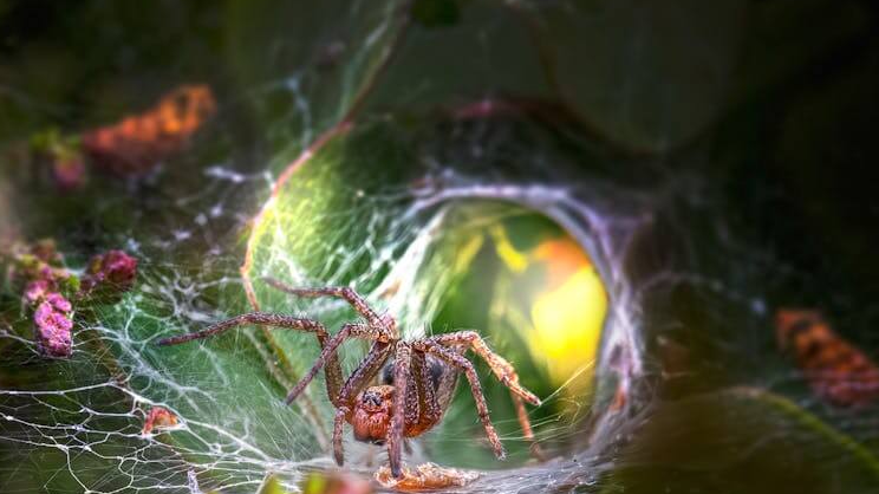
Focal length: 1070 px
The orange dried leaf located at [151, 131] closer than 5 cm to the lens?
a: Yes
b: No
b
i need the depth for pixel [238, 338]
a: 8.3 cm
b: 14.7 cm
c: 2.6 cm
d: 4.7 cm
a
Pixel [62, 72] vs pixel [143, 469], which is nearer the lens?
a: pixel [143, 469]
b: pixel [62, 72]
a
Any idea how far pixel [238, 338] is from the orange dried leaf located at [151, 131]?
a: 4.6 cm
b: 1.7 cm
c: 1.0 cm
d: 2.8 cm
d
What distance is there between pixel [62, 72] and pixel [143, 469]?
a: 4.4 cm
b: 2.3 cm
a
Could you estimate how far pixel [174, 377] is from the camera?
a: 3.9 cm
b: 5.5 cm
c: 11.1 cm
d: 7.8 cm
d
